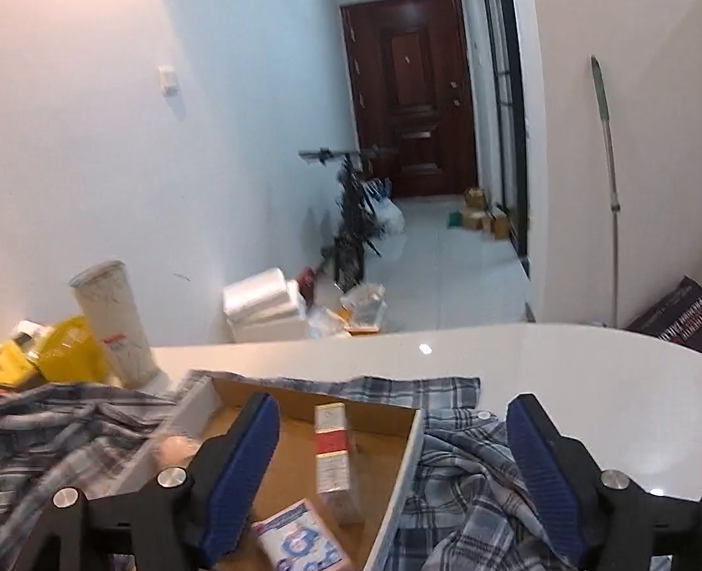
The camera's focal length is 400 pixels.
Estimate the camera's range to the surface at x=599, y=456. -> Roughly 28.3 centimetres.
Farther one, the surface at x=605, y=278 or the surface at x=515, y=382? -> The surface at x=605, y=278.
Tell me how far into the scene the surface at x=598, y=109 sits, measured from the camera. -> Roughly 110.3 centimetres.
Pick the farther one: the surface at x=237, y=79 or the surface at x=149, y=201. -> The surface at x=237, y=79.
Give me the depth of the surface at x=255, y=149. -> Roughly 185.3 centimetres.
